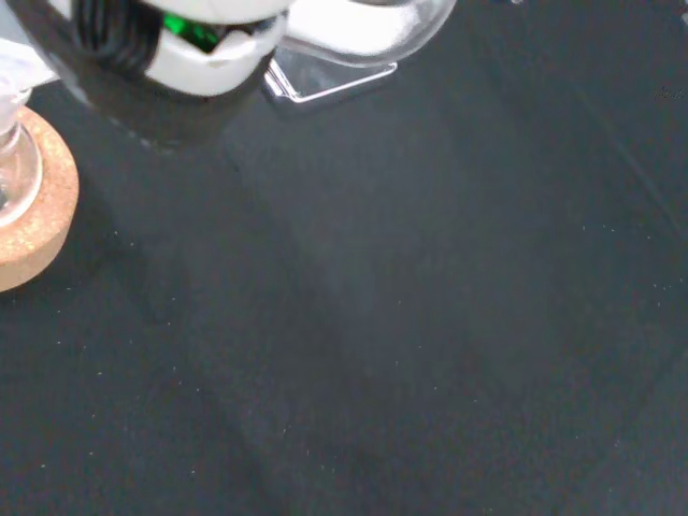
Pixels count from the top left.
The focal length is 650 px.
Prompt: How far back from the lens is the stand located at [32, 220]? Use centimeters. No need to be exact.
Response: Approx. 25 cm

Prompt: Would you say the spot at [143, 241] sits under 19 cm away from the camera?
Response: No

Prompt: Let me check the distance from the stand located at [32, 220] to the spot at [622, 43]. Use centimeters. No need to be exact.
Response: Approx. 55 cm

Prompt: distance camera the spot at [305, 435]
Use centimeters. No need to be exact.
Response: Approx. 30 cm

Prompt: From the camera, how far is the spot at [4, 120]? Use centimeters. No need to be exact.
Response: Approx. 21 cm

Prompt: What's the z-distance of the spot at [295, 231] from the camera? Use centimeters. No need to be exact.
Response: Approx. 34 cm

